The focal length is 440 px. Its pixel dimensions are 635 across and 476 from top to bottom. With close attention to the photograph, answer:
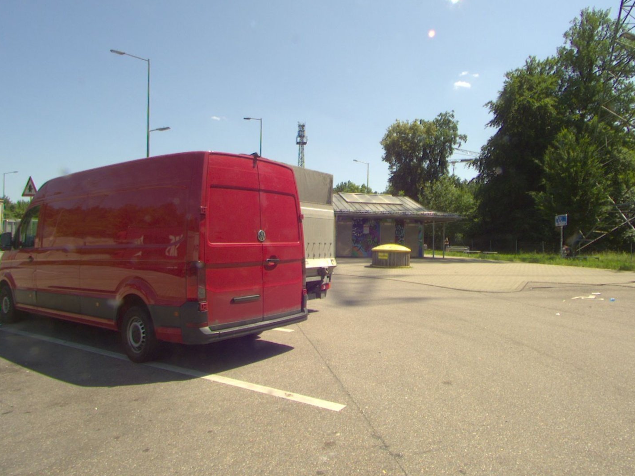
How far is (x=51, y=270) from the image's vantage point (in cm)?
706

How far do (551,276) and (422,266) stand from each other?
6400 mm

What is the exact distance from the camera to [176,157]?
17.5 feet

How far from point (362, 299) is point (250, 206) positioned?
6.48 meters

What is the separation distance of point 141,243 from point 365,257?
2299cm

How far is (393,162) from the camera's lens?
67835 mm

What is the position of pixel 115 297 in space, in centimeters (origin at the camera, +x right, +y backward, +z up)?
(-266, -588, -75)

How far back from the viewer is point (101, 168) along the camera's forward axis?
649cm

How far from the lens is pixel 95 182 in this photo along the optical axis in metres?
6.51

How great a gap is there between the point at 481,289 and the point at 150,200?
10.9m

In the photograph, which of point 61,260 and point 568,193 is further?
point 568,193

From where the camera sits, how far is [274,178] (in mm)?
5827

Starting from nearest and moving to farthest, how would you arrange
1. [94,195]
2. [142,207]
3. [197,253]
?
[197,253], [142,207], [94,195]

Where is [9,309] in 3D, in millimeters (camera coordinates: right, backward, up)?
(-5752, -8430, -1288)

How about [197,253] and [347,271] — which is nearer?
[197,253]

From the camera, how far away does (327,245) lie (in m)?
9.37

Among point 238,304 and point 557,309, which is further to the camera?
point 557,309

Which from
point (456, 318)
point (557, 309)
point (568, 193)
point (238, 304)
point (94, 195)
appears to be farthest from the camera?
point (568, 193)

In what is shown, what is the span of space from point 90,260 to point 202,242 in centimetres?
235

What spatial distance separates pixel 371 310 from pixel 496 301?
3.51 m

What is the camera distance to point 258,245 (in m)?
5.50

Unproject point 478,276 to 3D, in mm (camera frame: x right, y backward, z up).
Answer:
(6481, -17426, -1490)

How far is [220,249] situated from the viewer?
5096mm
